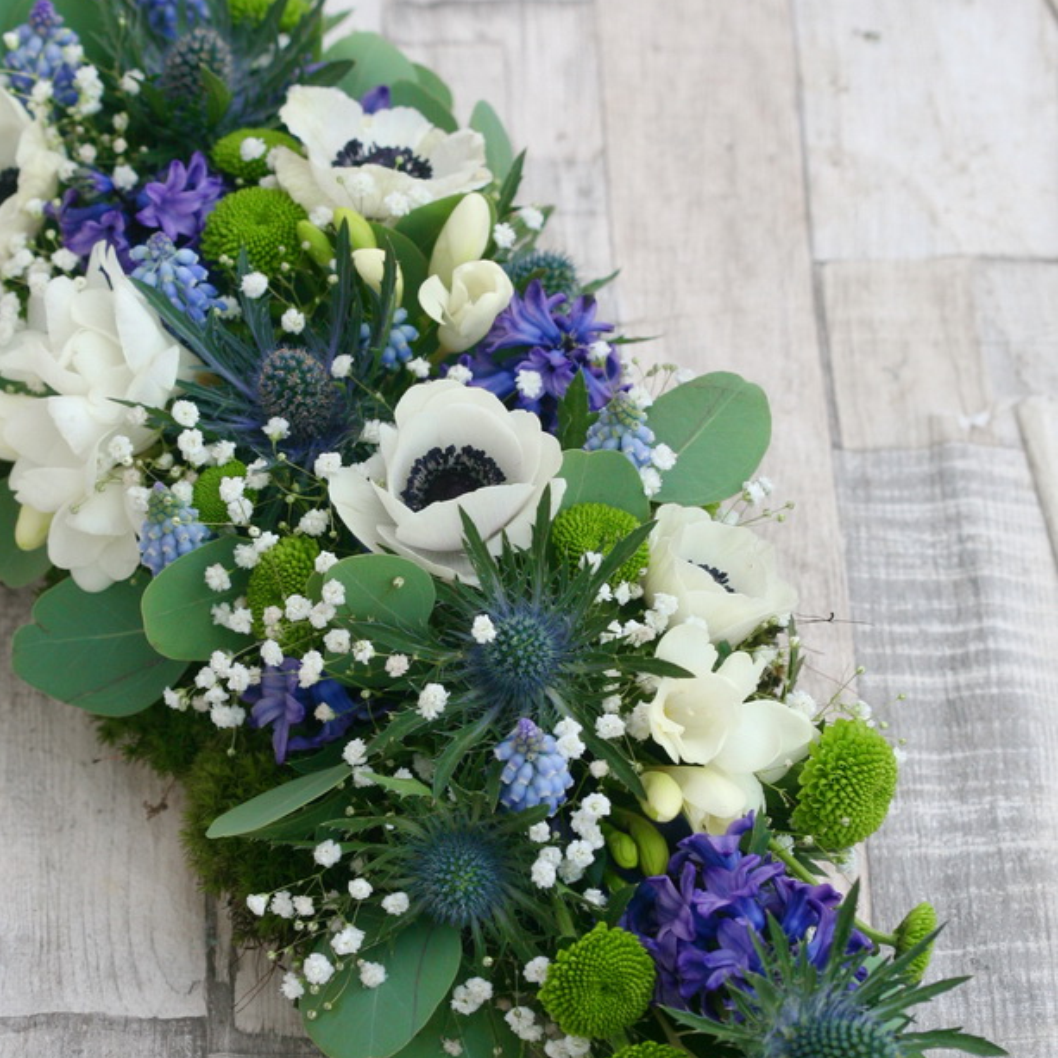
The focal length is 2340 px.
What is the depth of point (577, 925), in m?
0.541
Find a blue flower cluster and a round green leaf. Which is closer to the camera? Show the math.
Blue flower cluster: at (724, 915), depth ≈ 52.4 cm
Round green leaf: at (92, 649), depth ≈ 58.1 cm
Depths: 52.4 < 58.1
Closer to the camera: blue flower cluster
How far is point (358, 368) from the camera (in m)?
0.564
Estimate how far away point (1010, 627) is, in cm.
65.2
